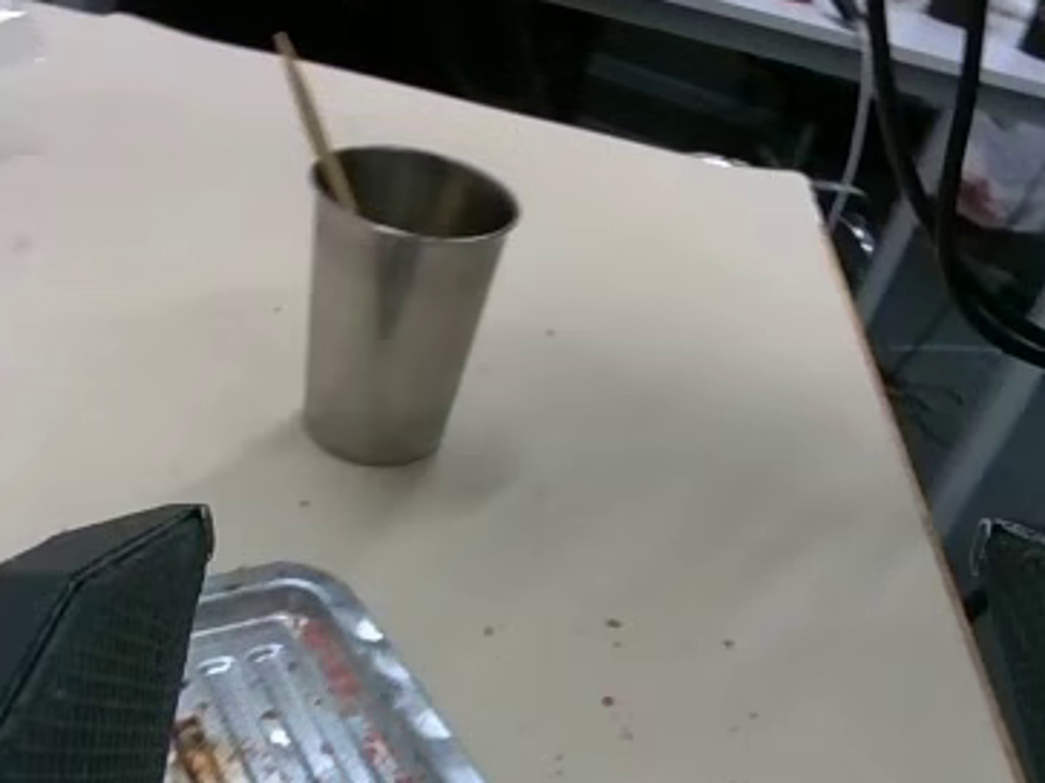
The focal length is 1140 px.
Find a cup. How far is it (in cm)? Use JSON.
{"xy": [407, 312], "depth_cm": 33.7}
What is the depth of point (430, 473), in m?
0.362
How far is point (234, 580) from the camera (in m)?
0.291
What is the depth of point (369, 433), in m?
0.352
